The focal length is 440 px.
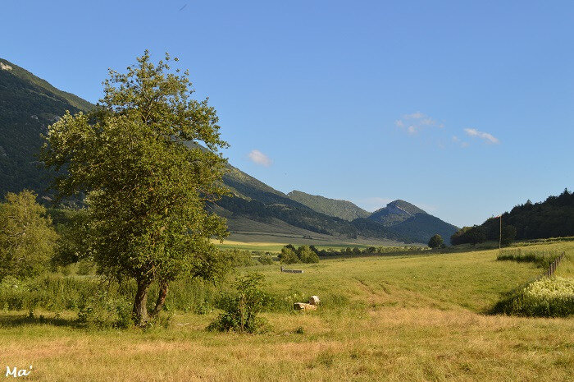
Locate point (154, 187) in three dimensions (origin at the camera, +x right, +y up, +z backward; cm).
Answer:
(-658, 16, -2178)

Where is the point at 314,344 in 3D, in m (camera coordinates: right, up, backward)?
(1.11, -6.21, -17.77)

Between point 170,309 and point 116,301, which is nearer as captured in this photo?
point 116,301

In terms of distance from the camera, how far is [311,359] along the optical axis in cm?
1460

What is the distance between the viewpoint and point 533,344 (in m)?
15.2

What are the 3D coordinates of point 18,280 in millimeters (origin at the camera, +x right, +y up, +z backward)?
(-24616, -8193, -40188)

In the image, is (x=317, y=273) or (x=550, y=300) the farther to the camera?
(x=317, y=273)

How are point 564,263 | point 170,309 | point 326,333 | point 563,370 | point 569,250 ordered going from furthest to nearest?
1. point 569,250
2. point 564,263
3. point 170,309
4. point 326,333
5. point 563,370

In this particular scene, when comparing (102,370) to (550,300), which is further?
(550,300)

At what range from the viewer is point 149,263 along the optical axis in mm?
22172

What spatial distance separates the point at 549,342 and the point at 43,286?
3424 cm

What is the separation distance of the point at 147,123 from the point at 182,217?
6.43 m

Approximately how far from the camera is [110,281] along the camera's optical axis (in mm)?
22984

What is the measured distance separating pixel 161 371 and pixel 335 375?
16.4 feet

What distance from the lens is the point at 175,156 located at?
877 inches

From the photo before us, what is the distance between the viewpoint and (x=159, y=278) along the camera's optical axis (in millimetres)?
23156

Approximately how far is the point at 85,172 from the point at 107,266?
16.4ft

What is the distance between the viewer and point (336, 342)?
18.1 meters

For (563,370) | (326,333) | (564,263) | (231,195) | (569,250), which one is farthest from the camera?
(569,250)

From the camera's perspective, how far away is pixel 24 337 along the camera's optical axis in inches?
753

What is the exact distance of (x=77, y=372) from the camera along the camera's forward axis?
12586 mm

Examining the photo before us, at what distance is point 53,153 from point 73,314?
12171mm

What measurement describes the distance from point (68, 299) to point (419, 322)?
25.8m
